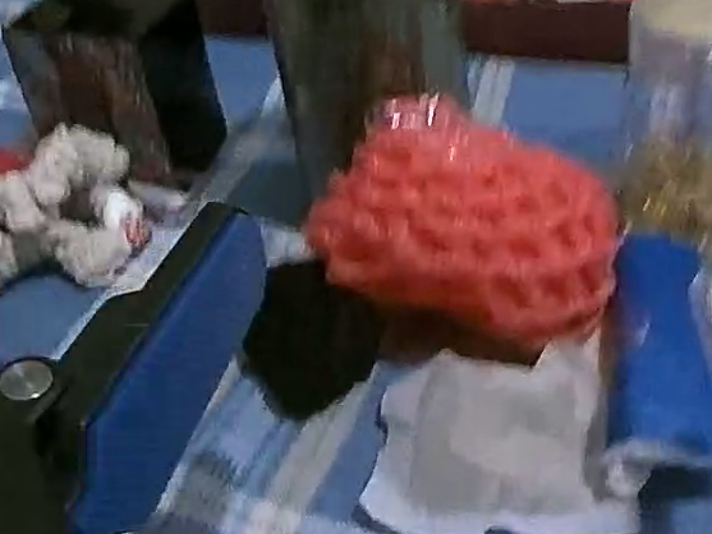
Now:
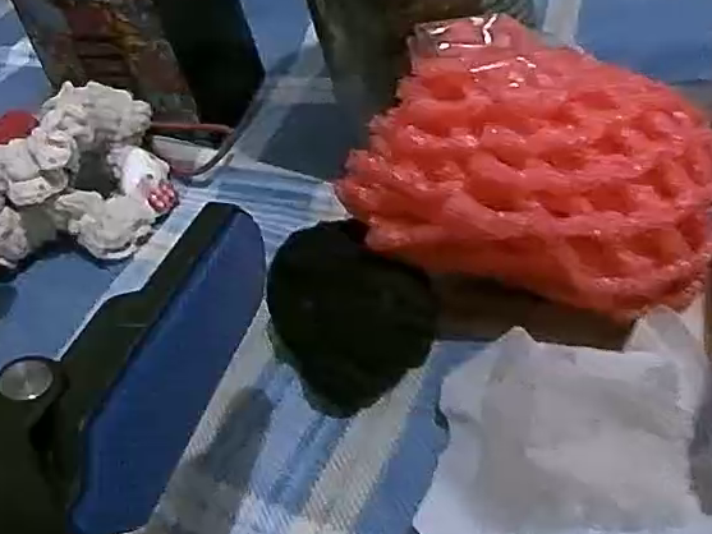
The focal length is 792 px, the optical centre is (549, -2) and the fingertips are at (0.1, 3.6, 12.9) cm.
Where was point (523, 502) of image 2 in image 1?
[448, 489]
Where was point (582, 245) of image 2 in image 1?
[501, 286]
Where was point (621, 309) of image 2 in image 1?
[531, 338]
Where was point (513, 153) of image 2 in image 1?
[449, 209]
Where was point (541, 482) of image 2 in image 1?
[463, 473]
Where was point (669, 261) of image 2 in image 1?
[571, 301]
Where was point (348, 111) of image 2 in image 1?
[307, 168]
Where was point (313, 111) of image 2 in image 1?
[272, 167]
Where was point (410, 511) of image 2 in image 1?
[356, 495]
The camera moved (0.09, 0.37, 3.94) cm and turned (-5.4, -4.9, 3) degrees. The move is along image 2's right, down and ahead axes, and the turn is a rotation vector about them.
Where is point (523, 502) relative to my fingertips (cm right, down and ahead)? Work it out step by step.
Same point in image 1: (448, 489)
Lens distortion: significant, but it mostly cancels in the depth
Without the rotation = (448, 489) rotated by (5.4, 4.9, -3) degrees = (542, 391)
Parallax in y = 391 − 502 = -111 px
Pixels from centre = 391 − (-2) = 393 px
Depth = (focal length × move down − pixels from centre × move ahead) / parallax = (792 × 0.37 − 393 × 3.94) / (-111) = (293.04 − 1548.42) / (-111) = -1255.38 / (-111) = 11.3 cm
Right of the camera ≈ -0.4 cm
Down from the camera ≈ 8.4 cm
From the fingertips = (right, down, depth) − fingertips = (-0.4, 8.4, 11.3) − (0.1, 3.6, 12.9) = (-0.5, 4.8, -1.6) cm
Is that point where the fingertips would close? no
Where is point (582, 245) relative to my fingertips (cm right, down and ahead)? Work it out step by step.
Same point in image 1: (501, 286)
Lens distortion: too large to triangulate
Estimated depth ≈ 14.1 cm
Right of the camera ≈ 0.6 cm
Down from the camera ≈ 4.6 cm
From the fingertips = (right, down, depth) − fingertips = (0.6, 4.6, 14.1) − (0.1, 3.6, 12.9) = (0.5, 1.0, 1.2) cm
Is that point where the fingertips would close? maybe
